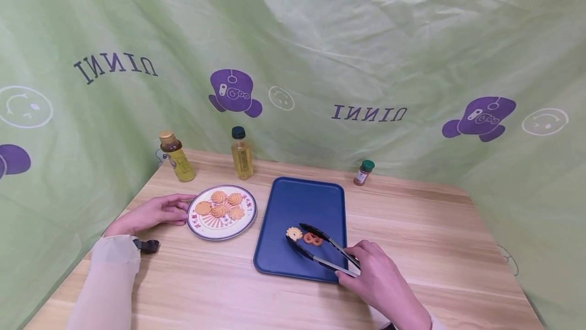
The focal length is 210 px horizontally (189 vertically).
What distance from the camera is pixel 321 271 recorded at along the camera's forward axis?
487mm

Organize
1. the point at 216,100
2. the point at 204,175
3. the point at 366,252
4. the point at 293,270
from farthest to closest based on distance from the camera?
the point at 204,175
the point at 216,100
the point at 293,270
the point at 366,252

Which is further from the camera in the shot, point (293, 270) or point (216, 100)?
point (216, 100)

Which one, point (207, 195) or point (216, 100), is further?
point (207, 195)

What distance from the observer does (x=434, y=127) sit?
0.569 meters

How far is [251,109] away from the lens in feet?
1.843

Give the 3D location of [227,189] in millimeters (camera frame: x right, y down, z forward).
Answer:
(-195, 79, 623)

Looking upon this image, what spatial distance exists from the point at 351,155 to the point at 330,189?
0.133 meters

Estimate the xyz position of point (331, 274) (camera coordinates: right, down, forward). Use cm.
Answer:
(8.7, 27.5, 48.4)

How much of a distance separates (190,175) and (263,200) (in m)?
0.238

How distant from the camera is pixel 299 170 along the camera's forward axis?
2.398ft

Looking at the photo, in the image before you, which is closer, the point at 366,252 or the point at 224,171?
the point at 366,252

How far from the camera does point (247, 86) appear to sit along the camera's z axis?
51.1 centimetres

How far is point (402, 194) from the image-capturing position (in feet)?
2.228

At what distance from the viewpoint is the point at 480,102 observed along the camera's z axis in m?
0.506

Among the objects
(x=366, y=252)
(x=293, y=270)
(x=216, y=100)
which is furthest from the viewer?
(x=216, y=100)

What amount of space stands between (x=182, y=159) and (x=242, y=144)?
0.172 m

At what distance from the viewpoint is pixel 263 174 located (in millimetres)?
693

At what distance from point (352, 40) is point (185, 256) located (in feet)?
1.995

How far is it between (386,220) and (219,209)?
1.511 feet

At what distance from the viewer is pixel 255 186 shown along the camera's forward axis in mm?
643

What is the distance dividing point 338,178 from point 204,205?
16.56 inches

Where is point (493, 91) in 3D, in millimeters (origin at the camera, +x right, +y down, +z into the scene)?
(449, -184, 479)
